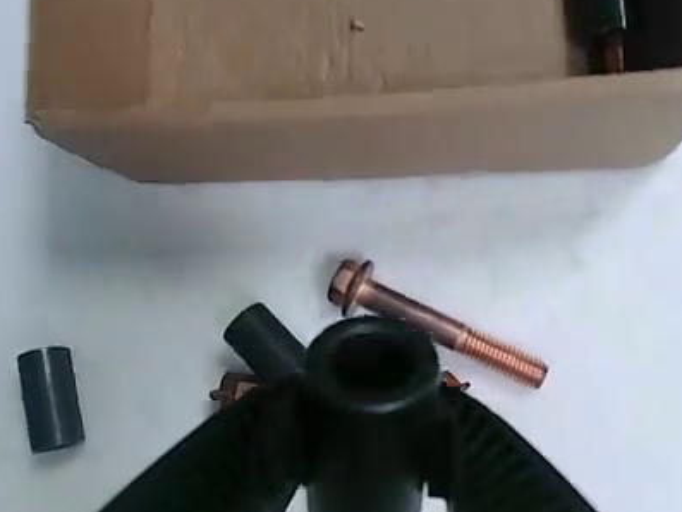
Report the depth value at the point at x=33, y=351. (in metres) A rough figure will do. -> around 0.27 metres
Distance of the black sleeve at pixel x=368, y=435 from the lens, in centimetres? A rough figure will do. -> around 12 centimetres
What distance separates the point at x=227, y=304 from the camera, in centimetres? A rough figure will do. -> around 27 centimetres
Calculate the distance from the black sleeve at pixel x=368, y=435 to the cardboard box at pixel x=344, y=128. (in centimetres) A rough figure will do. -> around 12 centimetres
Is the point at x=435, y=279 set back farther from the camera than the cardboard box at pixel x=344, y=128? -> yes
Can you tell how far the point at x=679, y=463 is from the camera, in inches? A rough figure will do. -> around 9 inches
